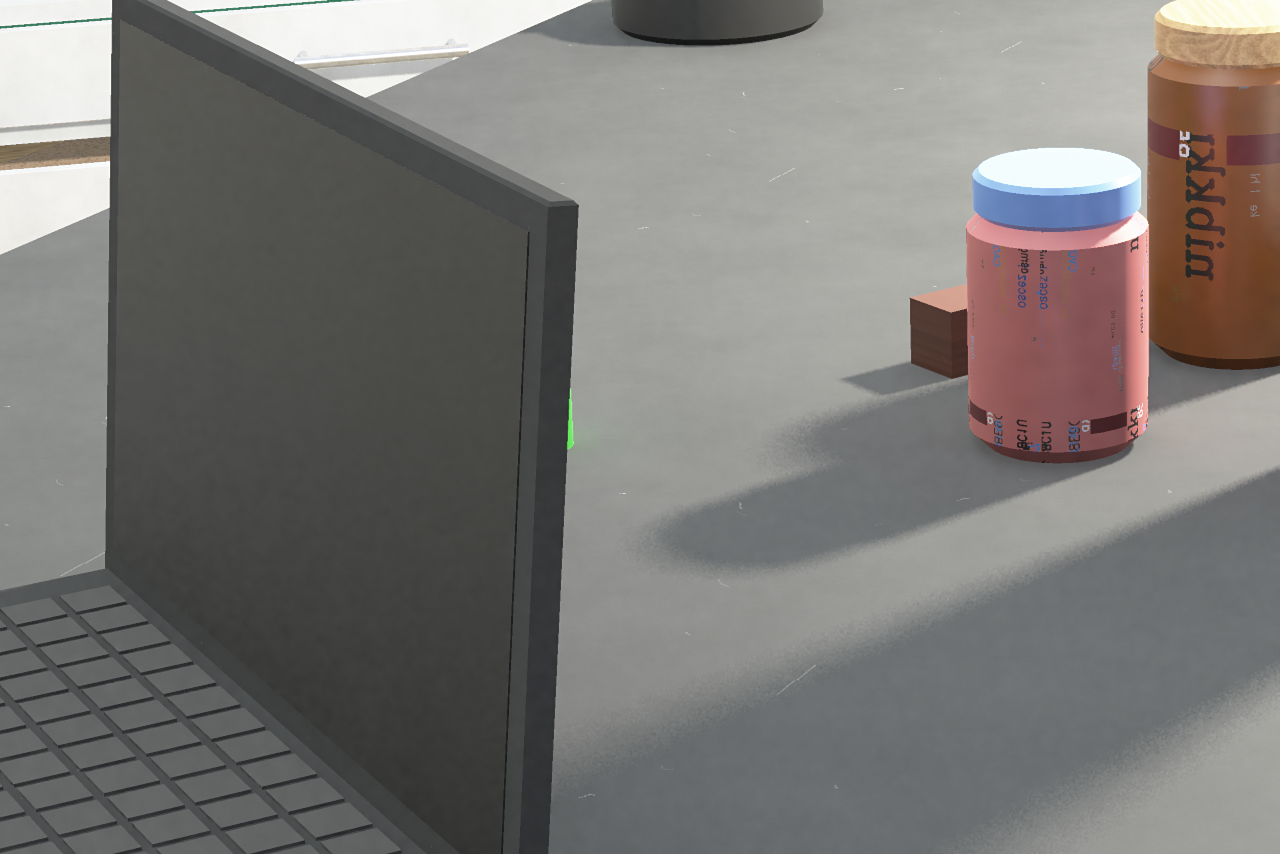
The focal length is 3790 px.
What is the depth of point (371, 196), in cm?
96.9
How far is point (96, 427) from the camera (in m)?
1.354
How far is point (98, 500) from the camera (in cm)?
127.9
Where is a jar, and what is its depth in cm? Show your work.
Position in the image: (1057, 305)
Opposite edges: (1057, 148), (1057, 462)
Size in the image = 462 - 148 = 314 px
Physical size ≈ 10.7 cm
Depth = focal length * physical size / size in the image = 3790 * 10.7 / 314 = 129.1 cm
